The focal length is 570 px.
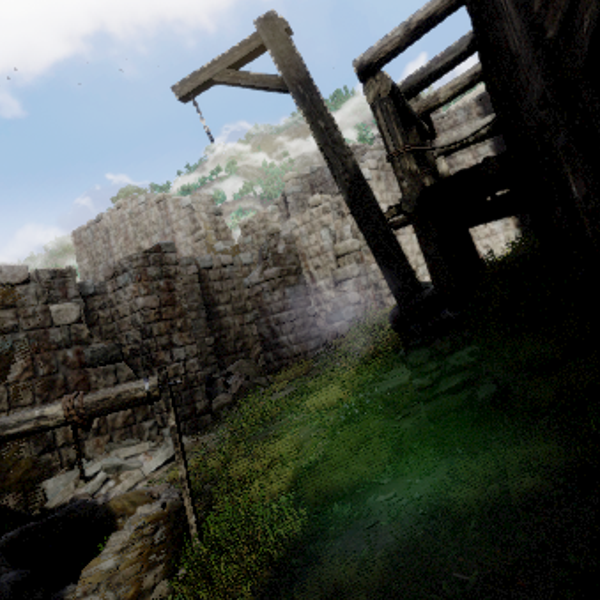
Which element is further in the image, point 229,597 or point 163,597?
point 163,597

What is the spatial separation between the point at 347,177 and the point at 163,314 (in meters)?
8.68

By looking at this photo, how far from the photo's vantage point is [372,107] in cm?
984

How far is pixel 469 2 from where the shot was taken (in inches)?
344

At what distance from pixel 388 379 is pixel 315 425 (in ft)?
4.54

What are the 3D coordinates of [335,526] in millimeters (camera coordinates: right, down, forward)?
(274, 1737, 4676)

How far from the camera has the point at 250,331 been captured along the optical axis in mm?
22792

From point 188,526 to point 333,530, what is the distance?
81.8 inches

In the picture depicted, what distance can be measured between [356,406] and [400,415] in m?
1.08

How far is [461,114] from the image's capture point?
23647 mm

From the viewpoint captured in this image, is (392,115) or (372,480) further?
(392,115)

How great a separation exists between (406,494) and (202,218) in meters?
24.6

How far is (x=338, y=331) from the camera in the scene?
1875 centimetres

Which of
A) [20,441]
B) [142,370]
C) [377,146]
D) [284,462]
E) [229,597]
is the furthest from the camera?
[377,146]

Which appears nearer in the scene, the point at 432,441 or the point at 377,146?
the point at 432,441

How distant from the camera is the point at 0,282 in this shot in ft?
36.8

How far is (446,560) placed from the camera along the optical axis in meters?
3.43

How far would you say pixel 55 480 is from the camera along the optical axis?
11.1 m

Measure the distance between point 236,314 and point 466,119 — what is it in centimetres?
1273

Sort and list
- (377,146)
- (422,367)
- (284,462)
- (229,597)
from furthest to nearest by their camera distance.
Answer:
(377,146)
(284,462)
(422,367)
(229,597)

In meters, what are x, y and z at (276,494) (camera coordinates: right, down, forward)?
(-0.24, 1.99, 6.19)

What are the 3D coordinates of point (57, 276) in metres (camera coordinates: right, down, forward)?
(-7.30, -0.72, 17.04)

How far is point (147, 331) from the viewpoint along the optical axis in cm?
1314
